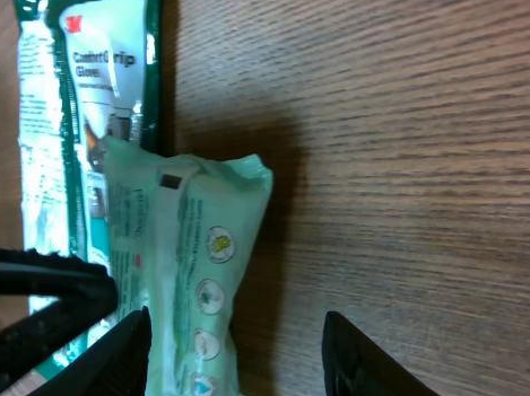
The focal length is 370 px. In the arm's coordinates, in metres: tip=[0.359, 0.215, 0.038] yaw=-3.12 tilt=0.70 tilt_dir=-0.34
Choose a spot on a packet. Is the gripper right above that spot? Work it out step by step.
Packet: at (89, 31)
Where the gripper would land: (320, 269)
Error right in the image: about -0.115 m
Error up in the image: about 0.095 m
Image right, in the arm's axes = (cos(yaw), sin(yaw)) = (cos(-3.12), sin(-3.12)) = (-1.000, -0.022)
Image up, in the arm's axes = (-sin(yaw), cos(yaw)) = (0.022, -1.000)
Move = error right * image right + error up * image up = -0.115 * (-1.000, -0.022) + 0.095 * (0.022, -1.000) = (0.117, -0.092) m
New position = tip + move = (0.359, 0.215) + (0.117, -0.092) = (0.476, 0.123) m
Distance to move = sqrt(0.117^2 + (-0.092)^2) = 0.149 m
Lined up (within 0.02 m)? 0.149 >= 0.02, so no
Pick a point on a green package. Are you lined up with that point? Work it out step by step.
Green package: at (188, 201)
Where the gripper would land: (320, 269)
Error right in the image: about -0.039 m
Error up in the image: about 0.025 m
Image right, in the arm's axes = (cos(yaw), sin(yaw)) = (cos(-3.12), sin(-3.12)) = (-1.000, -0.022)
Image up, in the arm's axes = (-sin(yaw), cos(yaw)) = (0.022, -1.000)
Move = error right * image right + error up * image up = -0.039 * (-1.000, -0.022) + 0.025 * (0.022, -1.000) = (0.040, -0.024) m
New position = tip + move = (0.359, 0.215) + (0.040, -0.024) = (0.399, 0.191) m
Distance to move = sqrt(0.040^2 + (-0.024)^2) = 0.047 m
Lined up (within 0.02 m)? 0.047 >= 0.02, so no
